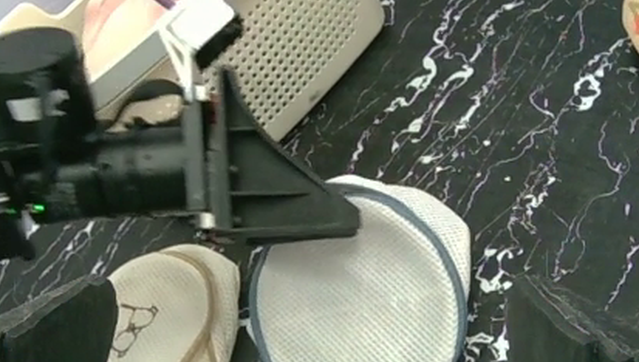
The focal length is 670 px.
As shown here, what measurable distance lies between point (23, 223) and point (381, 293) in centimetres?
23.4

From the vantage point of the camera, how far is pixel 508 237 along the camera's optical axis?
52.4cm

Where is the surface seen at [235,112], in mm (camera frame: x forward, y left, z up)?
(396, 48, 40)

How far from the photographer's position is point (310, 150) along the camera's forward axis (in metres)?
0.694

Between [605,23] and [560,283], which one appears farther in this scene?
[605,23]

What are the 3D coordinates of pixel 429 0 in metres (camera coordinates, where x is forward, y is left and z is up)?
(0.768, -0.126, 0.204)

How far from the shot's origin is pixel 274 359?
493 mm

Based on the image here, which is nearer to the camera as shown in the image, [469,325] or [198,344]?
[469,325]

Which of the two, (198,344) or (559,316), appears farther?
(198,344)

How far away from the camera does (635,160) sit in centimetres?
51.8

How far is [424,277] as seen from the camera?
0.446 m

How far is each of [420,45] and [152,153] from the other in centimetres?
40.2

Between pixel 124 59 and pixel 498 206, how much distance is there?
331 millimetres

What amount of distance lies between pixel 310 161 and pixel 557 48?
0.262 m

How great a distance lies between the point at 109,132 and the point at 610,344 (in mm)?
359

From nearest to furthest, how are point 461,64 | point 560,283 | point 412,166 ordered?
point 560,283 < point 412,166 < point 461,64

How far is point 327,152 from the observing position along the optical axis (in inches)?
26.73

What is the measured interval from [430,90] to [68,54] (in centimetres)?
39.0

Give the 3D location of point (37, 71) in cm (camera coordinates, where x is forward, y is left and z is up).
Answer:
(35.9, 14.7, 5.7)

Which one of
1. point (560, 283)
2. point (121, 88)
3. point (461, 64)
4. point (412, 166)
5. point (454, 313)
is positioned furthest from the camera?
point (461, 64)

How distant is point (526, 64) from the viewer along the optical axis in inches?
25.06

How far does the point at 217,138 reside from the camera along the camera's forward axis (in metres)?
0.386

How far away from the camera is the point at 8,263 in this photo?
0.803 metres
